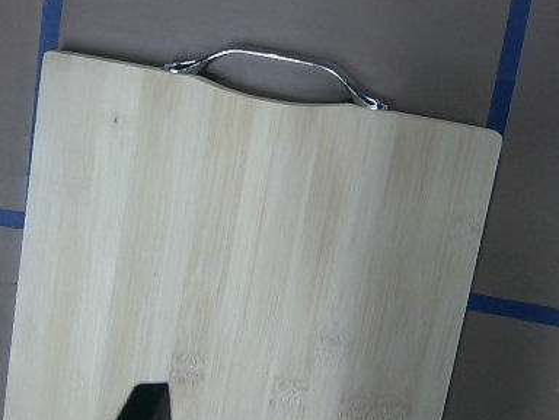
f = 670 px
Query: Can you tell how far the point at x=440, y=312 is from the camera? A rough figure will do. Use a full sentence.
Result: In this image, the depth of the point at x=440, y=312 is roughly 14in.
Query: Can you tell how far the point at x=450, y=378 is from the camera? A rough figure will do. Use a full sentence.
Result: In this image, the depth of the point at x=450, y=378 is roughly 14in.
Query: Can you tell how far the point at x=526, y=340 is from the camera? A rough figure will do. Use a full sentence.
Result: In this image, the depth of the point at x=526, y=340 is roughly 14in.
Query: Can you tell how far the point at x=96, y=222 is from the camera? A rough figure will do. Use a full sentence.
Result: In this image, the depth of the point at x=96, y=222 is roughly 15in.
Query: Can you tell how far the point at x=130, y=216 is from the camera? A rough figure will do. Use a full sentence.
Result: In this image, the depth of the point at x=130, y=216 is roughly 15in.
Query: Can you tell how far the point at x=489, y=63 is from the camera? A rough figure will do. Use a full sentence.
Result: In this image, the depth of the point at x=489, y=63 is roughly 13in.
